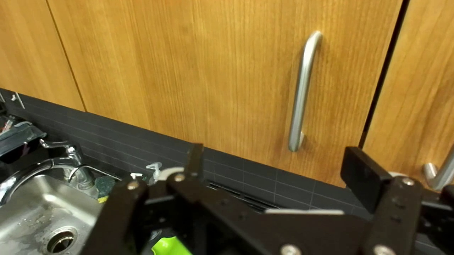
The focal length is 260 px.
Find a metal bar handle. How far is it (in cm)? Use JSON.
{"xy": [301, 92], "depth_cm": 19.1}
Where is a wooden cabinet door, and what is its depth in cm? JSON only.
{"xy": [212, 71], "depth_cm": 25.7}
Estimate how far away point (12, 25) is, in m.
0.381
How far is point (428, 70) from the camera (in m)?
0.174
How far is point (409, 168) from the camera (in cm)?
21.5
